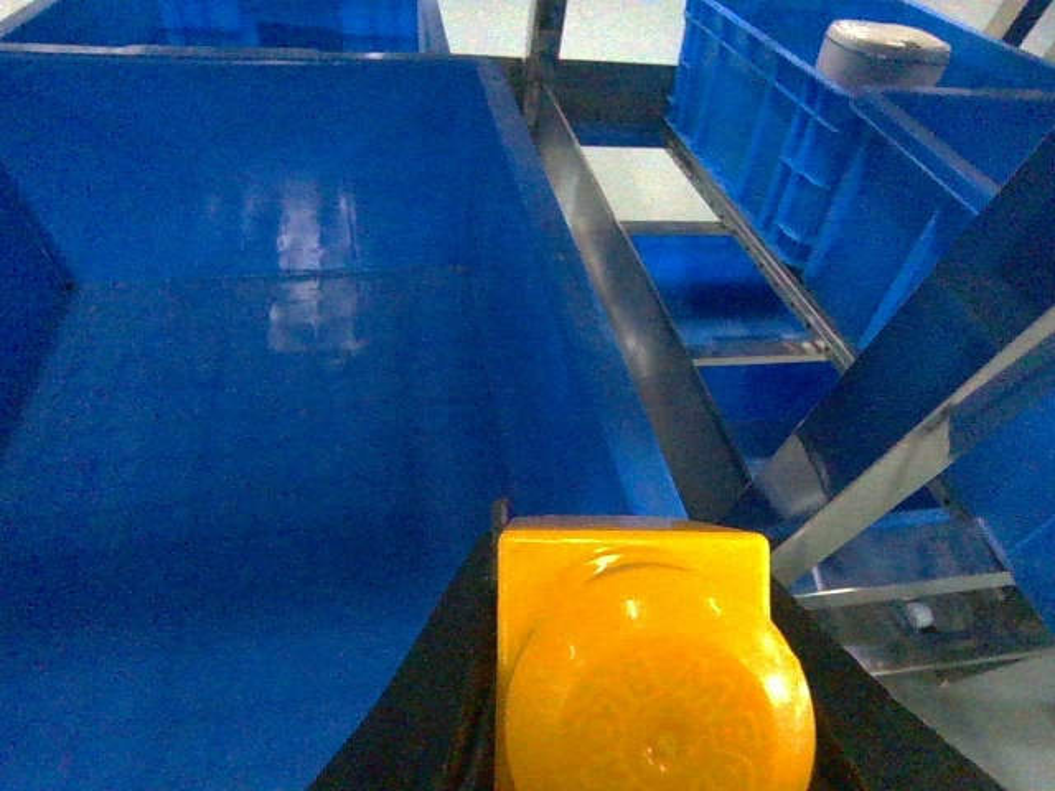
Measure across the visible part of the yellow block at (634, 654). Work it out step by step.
True size ≈ 3.1 cm
Edge pixels: (497, 654), (793, 654)
Apparent size = 793 - 497 = 296 px
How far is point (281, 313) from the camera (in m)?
0.501
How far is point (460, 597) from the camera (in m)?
0.080
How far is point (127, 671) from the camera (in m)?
0.320
